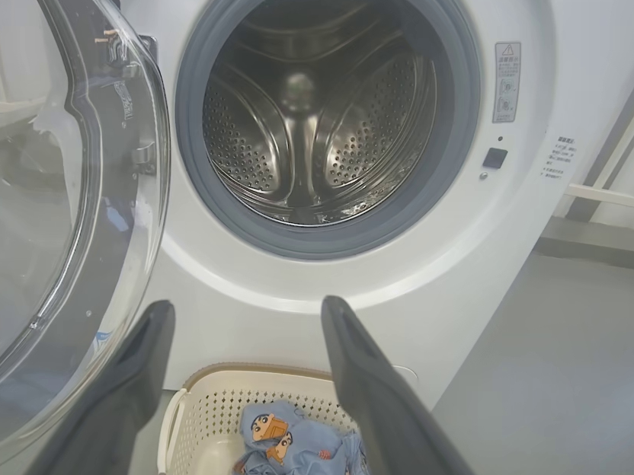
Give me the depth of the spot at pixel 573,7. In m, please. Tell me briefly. 0.378 metres or so.
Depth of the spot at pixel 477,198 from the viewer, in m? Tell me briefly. That's 0.483 metres.
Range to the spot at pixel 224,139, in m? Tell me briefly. Roughly 0.418 metres.
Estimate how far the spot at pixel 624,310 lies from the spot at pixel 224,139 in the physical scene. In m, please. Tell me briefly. Around 1.322 metres.
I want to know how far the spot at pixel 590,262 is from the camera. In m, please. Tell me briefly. 1.509 metres, roughly.
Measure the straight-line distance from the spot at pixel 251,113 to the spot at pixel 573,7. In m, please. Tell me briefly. My estimate is 0.322 metres.
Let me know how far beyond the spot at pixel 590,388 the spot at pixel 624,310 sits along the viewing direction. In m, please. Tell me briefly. Approximately 0.356 metres.
